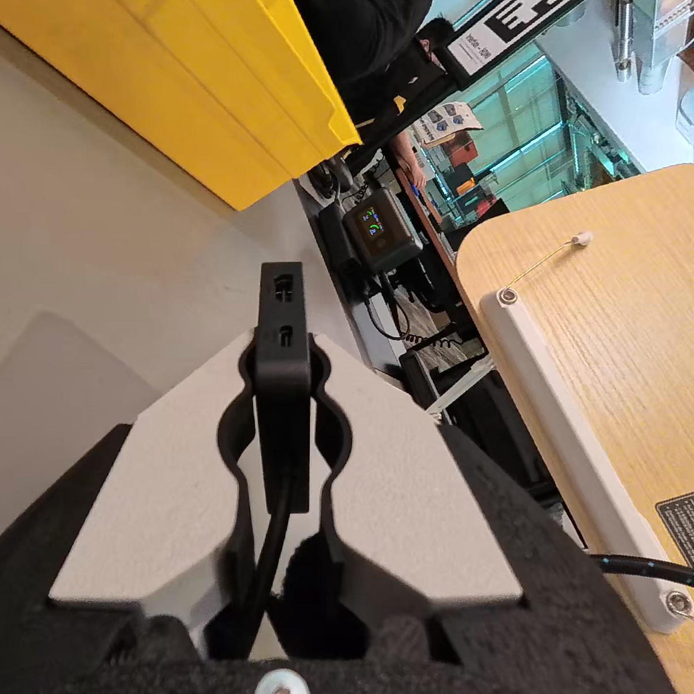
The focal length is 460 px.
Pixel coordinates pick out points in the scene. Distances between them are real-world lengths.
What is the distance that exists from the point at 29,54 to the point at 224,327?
0.167 metres

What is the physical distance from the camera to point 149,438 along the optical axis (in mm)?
85

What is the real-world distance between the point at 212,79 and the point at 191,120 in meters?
0.029

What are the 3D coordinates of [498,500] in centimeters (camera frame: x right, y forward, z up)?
(2.5, 8.0, -2.7)

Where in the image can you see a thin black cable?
(270, 555)

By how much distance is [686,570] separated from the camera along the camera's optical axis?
0.180 m

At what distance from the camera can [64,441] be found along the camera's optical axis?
0.137 meters

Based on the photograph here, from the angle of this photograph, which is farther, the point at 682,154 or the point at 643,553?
the point at 682,154

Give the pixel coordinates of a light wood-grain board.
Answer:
(667, 357)

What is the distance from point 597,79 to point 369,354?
6.350 meters

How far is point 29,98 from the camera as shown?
20.8 centimetres

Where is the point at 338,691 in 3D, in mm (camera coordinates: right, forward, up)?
(-1, 47, -38)

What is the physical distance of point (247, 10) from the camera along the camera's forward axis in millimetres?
242

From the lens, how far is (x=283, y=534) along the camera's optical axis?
10.5 centimetres

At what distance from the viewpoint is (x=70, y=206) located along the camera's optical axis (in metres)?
0.194

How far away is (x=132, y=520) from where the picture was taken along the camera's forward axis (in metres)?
0.068
